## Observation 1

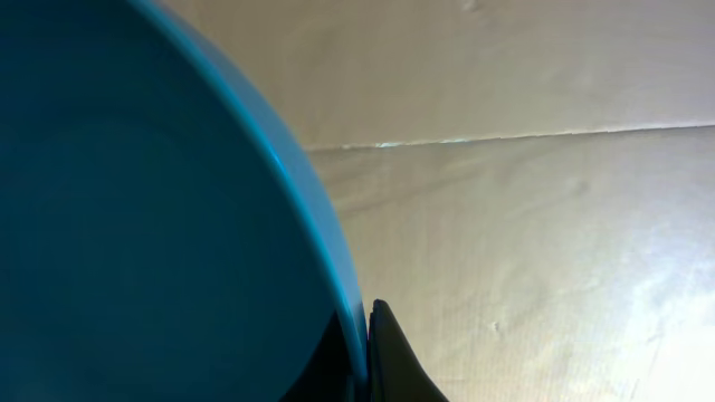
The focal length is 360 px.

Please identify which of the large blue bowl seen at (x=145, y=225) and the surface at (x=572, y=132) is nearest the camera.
the large blue bowl seen at (x=145, y=225)
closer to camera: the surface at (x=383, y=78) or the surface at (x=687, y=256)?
the surface at (x=383, y=78)
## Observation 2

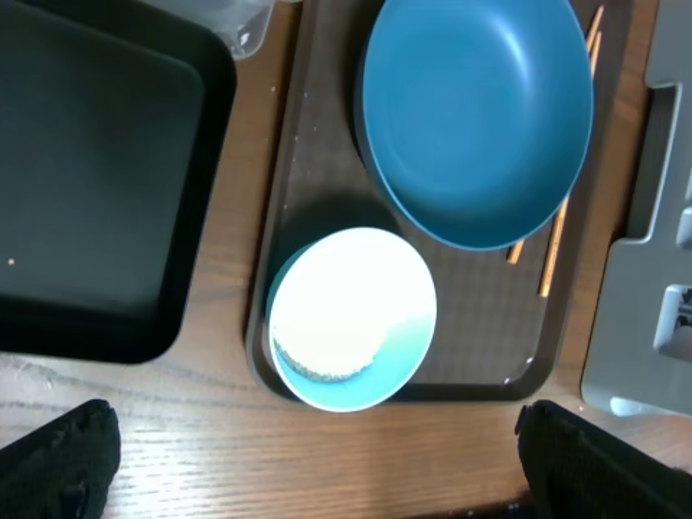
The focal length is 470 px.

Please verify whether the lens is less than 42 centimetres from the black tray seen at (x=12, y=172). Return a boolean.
true
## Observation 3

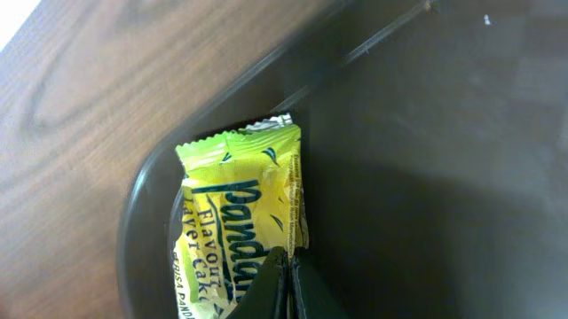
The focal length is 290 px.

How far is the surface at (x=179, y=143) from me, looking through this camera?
12.3 centimetres
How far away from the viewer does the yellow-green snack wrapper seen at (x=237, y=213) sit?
9.2 centimetres
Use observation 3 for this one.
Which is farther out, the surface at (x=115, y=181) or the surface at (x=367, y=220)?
the surface at (x=115, y=181)
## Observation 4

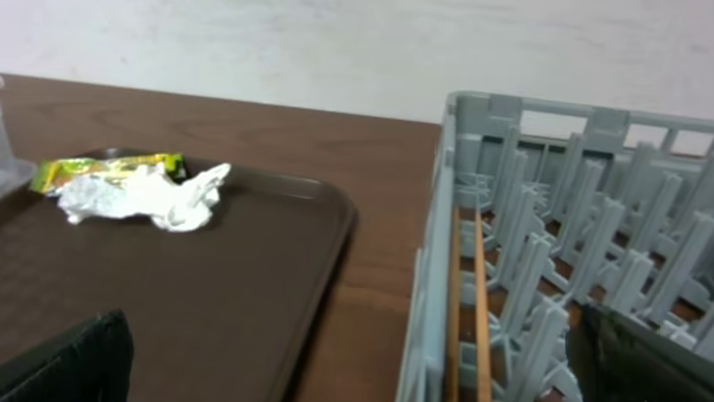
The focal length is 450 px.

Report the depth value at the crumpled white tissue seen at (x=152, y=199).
38.3 centimetres
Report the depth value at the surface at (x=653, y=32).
51.0 centimetres
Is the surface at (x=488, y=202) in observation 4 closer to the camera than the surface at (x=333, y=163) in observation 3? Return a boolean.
false
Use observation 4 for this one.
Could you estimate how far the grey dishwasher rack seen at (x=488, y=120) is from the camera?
43.6 centimetres
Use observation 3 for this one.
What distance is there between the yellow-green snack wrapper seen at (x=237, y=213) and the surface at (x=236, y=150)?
2.0 centimetres
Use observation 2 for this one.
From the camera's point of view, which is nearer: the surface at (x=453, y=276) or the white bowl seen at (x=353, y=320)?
the white bowl seen at (x=353, y=320)
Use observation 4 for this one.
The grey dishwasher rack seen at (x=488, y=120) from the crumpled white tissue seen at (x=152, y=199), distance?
31.7 centimetres
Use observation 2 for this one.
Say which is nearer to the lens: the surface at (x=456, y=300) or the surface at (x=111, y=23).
the surface at (x=111, y=23)
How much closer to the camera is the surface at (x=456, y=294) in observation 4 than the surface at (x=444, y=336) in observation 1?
8.2 centimetres
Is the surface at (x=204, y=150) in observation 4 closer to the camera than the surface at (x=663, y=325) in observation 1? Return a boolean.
false
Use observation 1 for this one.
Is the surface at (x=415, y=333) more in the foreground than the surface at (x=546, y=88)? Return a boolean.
false
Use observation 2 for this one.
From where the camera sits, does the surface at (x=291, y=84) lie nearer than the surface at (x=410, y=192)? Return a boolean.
true
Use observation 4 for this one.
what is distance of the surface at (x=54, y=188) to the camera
39.6 centimetres
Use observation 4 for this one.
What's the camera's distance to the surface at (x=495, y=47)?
54.4 centimetres
